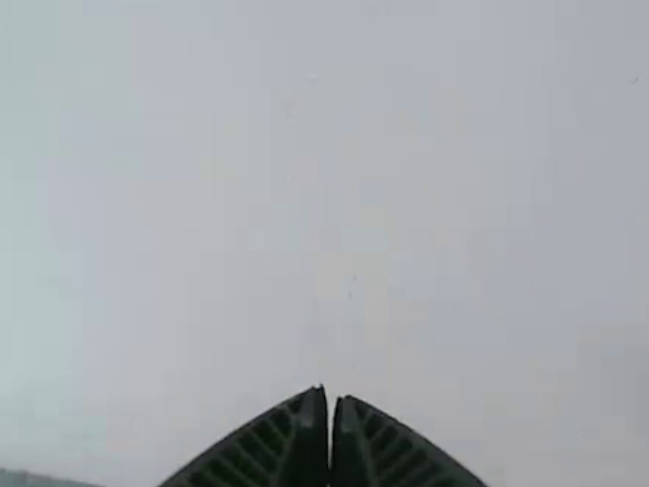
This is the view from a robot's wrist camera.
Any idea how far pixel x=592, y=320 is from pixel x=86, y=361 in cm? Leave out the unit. 31.6
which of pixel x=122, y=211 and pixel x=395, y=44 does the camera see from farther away pixel x=122, y=211
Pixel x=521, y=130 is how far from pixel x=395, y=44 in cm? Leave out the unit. 6.5
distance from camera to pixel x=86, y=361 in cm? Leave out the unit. 44.5
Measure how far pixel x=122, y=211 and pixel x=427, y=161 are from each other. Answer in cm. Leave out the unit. 17.7
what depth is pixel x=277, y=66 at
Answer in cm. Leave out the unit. 31.1
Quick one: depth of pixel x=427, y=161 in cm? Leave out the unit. 29.9
